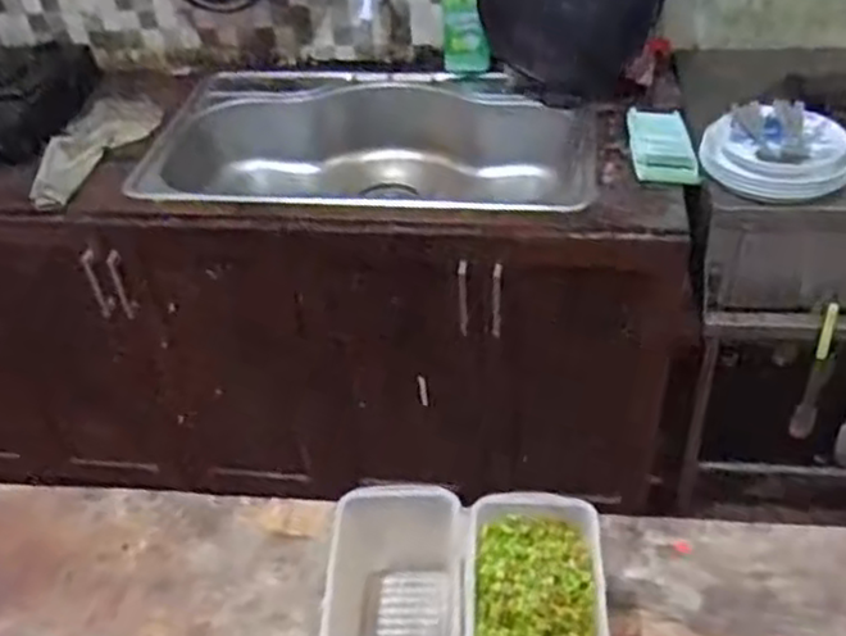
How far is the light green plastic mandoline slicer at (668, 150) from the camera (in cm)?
152.0
